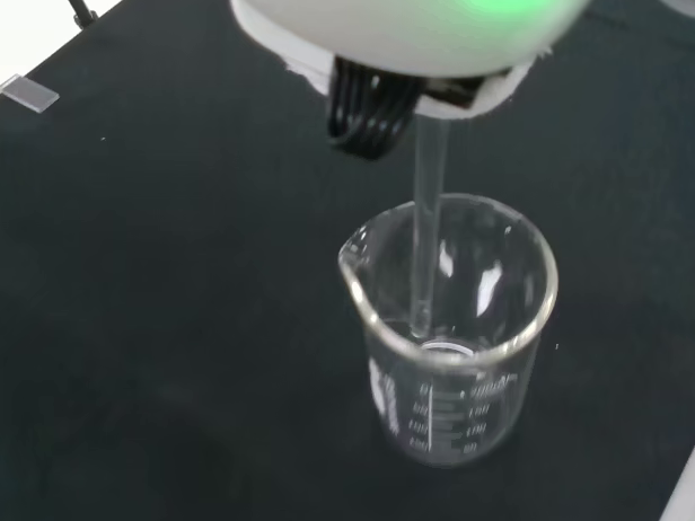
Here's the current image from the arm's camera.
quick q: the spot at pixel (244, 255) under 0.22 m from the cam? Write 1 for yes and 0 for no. 0
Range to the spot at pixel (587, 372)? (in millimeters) Estimated at 309 mm.
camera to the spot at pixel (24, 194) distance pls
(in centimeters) Approximately 41.2 cm.
